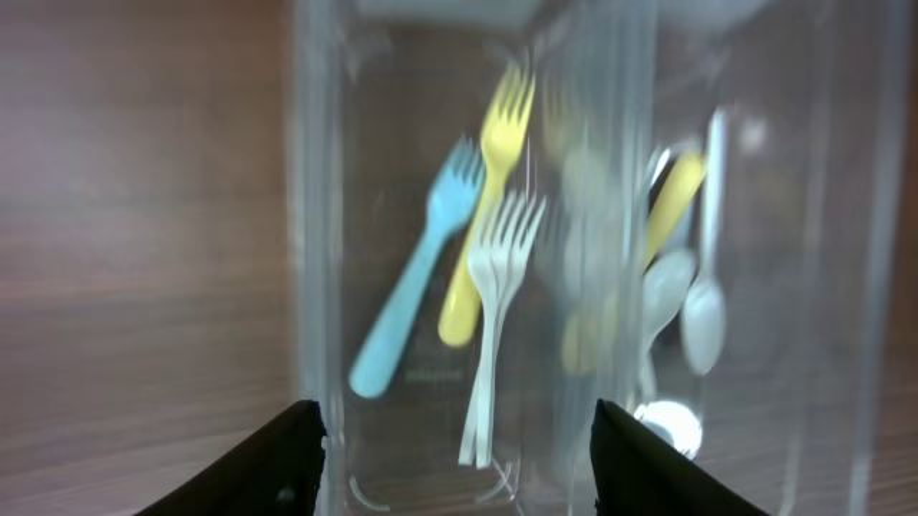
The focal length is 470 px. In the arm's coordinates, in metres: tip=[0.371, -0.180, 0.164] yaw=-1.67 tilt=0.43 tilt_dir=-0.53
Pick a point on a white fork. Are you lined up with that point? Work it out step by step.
White fork: at (505, 235)
Where the gripper would land: (400, 295)
Error right in the image ≈ 0.063 m
Error up in the image ≈ 0.035 m
Image right, in the arm's axes = (cos(yaw), sin(yaw)) = (cos(-1.67), sin(-1.67)) = (-0.099, -0.995)
Image up, in the arm's axes = (-sin(yaw), cos(yaw)) = (0.995, -0.099)
Move = error right * image right + error up * image up = 0.063 * (-0.099, -0.995) + 0.035 * (0.995, -0.099) = (0.029, -0.066) m
Goal = tip + move = (0.371, -0.180) + (0.029, -0.066) = (0.400, -0.246) m
Length of the move = sqrt(0.029^2 + (-0.066)^2) = 0.072 m
Lined up (within 0.02 m)? 0.072 >= 0.02, so no
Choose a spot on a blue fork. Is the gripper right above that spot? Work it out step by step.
Blue fork: at (453, 194)
Where the gripper would land: (400, 295)
Error right in the image ≈ 0.031 m
Error up in the image ≈ 0.059 m
Image right, in the arm's axes = (cos(yaw), sin(yaw)) = (cos(-1.67), sin(-1.67)) = (-0.099, -0.995)
Image up, in the arm's axes = (-sin(yaw), cos(yaw)) = (0.995, -0.099)
Move = error right * image right + error up * image up = 0.031 * (-0.099, -0.995) + 0.059 * (0.995, -0.099) = (0.056, -0.037) m
Goal = tip + move = (0.371, -0.180) + (0.056, -0.037) = (0.427, -0.217) m
Length of the move = sqrt(0.056^2 + (-0.037)^2) = 0.067 m
Lined up (within 0.02 m)? 0.067 >= 0.02, so no
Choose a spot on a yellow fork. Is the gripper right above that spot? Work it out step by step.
Yellow fork: at (511, 102)
Where the gripper would land: (400, 295)
Error right in the image ≈ 0.065 m
Error up in the image ≈ 0.114 m
Image right, in the arm's axes = (cos(yaw), sin(yaw)) = (cos(-1.67), sin(-1.67)) = (-0.099, -0.995)
Image up, in the arm's axes = (-sin(yaw), cos(yaw)) = (0.995, -0.099)
Move = error right * image right + error up * image up = 0.065 * (-0.099, -0.995) + 0.114 * (0.995, -0.099) = (0.107, -0.076) m
Goal = tip + move = (0.371, -0.180) + (0.107, -0.076) = (0.478, -0.256) m
Length of the move = sqrt(0.107^2 + (-0.076)^2) = 0.131 m
Lined up (within 0.02 m)? 0.131 >= 0.02, so no
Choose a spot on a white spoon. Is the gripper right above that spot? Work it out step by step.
White spoon: at (706, 303)
Where the gripper would land: (400, 295)
Error right in the image ≈ 0.195 m
Error up in the image ≈ -0.007 m
Image right, in the arm's axes = (cos(yaw), sin(yaw)) = (cos(-1.67), sin(-1.67)) = (-0.099, -0.995)
Image up, in the arm's axes = (-sin(yaw), cos(yaw)) = (0.995, -0.099)
Move = error right * image right + error up * image up = 0.195 * (-0.099, -0.995) + (-0.007) * (0.995, -0.099) = (-0.026, -0.193) m
Goal = tip + move = (0.371, -0.180) + (-0.026, -0.193) = (0.345, -0.373) m
Length of the move = sqrt((-0.026)^2 + (-0.193)^2) = 0.195 m
Lined up (within 0.02 m)? 0.195 >= 0.02, so no
